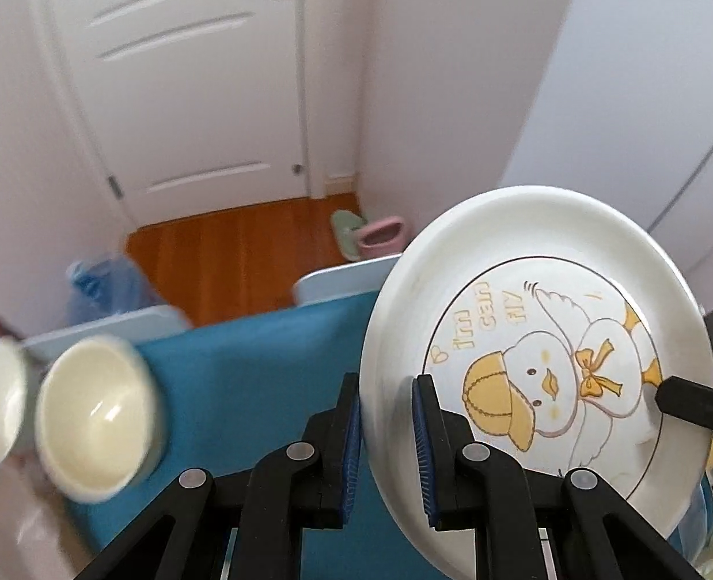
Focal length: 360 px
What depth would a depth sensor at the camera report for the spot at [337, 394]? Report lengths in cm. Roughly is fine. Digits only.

26

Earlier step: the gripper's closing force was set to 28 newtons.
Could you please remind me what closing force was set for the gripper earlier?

The closing force was set to 28 newtons.

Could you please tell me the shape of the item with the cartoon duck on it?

It is round.

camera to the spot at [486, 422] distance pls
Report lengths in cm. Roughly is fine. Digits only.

13

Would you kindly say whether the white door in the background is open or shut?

The white door is shut.

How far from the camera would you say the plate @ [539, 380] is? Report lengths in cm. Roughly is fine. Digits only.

14

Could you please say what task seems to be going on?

Handling a plate with grippers

